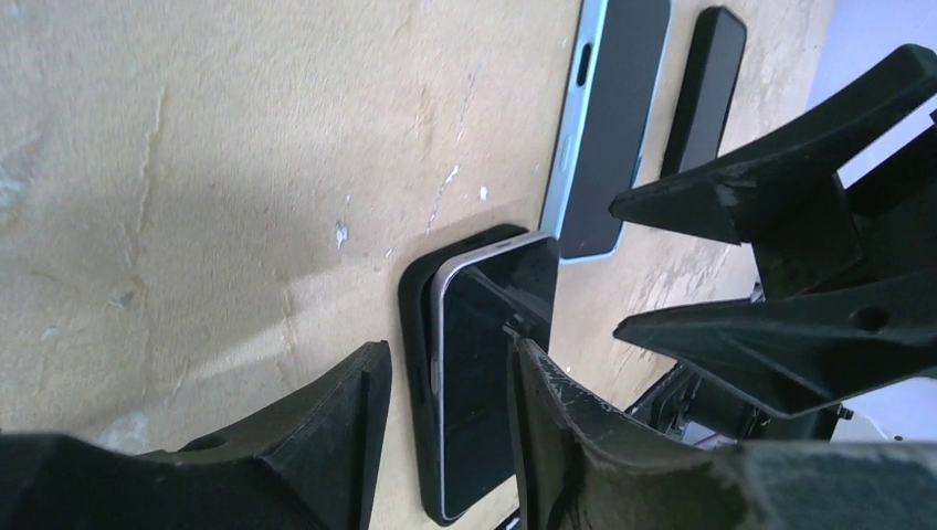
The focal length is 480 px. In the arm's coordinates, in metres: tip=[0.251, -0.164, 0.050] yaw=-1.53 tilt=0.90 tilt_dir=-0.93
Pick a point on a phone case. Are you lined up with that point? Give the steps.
Phone case: pixel (417, 315)
Going straight down, the gripper lands at: (365, 304)
Offset right in the picture ≈ 0.018 m
Offset up in the picture ≈ -0.007 m
Picture right, in the arm's axes = (cos(yaw), sin(yaw)) = (cos(-1.53), sin(-1.53)) = (0.041, -0.999)
Picture up, in the arm's axes = (-sin(yaw), cos(yaw)) = (0.999, 0.041)
Move = offset right · picture right + offset up · picture up = 0.018 · (0.041, -0.999) + (-0.007) · (0.999, 0.041) = (-0.006, -0.018) m
Target = tip + move = (0.251, -0.164) + (-0.006, -0.018) = (0.245, -0.182) m
Distance to move = √((-0.006)² + (-0.018)²) = 0.019 m
Lined up (within 0.02 m)? 0.019 < 0.02, so yes
